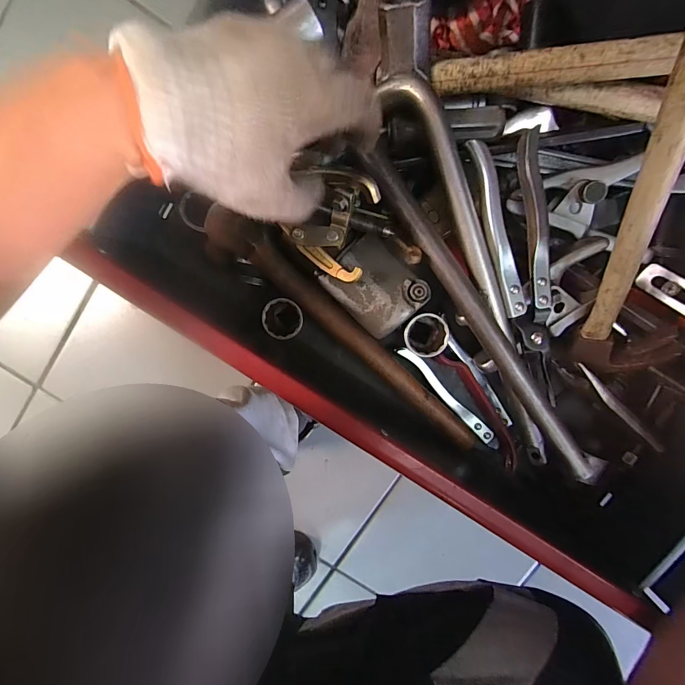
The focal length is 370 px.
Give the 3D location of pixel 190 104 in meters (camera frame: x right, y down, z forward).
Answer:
(-0.076, -0.119, 0.189)

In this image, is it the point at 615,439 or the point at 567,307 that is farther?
the point at 615,439

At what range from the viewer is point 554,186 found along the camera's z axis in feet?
1.13

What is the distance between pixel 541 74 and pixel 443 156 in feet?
0.31

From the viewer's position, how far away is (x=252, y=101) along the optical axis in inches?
7.83

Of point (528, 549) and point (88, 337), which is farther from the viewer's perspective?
point (88, 337)

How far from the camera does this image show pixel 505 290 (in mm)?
326

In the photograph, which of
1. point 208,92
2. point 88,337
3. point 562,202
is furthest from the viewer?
point 88,337

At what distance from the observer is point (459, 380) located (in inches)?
16.70

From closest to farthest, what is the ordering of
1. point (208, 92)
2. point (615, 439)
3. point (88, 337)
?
point (208, 92)
point (615, 439)
point (88, 337)

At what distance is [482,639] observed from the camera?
323 mm

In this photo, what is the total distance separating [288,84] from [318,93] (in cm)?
1.8

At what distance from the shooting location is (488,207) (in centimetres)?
31.0

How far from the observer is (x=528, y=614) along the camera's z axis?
0.33 meters

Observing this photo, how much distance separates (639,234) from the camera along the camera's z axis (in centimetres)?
25.3

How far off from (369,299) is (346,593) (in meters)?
0.59

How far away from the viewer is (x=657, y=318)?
343 millimetres

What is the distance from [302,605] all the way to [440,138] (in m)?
0.76

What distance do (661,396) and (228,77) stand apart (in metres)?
0.50

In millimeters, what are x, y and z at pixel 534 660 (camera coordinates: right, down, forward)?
(165, 273, 309)

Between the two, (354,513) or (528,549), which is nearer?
(528,549)

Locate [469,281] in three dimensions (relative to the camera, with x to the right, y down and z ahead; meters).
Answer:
(0.112, -0.053, 0.323)

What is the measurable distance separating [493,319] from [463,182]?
0.393 ft
